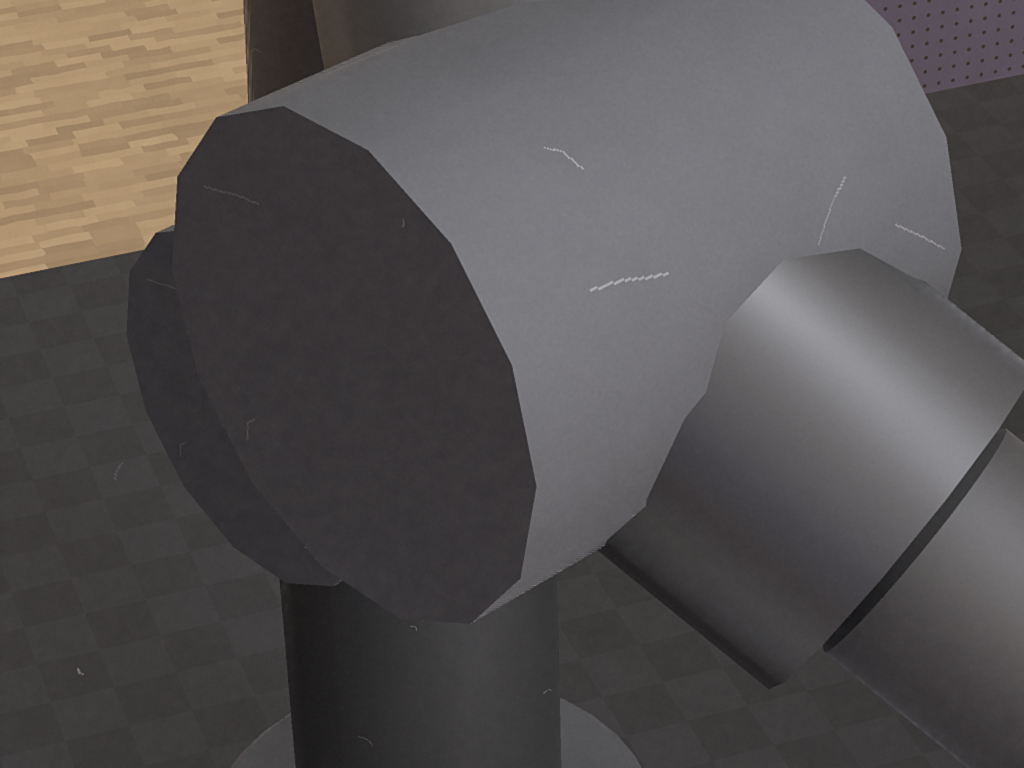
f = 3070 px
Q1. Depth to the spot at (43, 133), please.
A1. Close to 308.6 cm.

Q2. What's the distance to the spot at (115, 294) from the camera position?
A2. Depth: 106.7 cm.

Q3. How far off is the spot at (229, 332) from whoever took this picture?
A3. It's 49.8 cm away.

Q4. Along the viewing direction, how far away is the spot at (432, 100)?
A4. It's about 45.9 cm away.

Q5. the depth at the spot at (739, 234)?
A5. That's 46.7 cm.

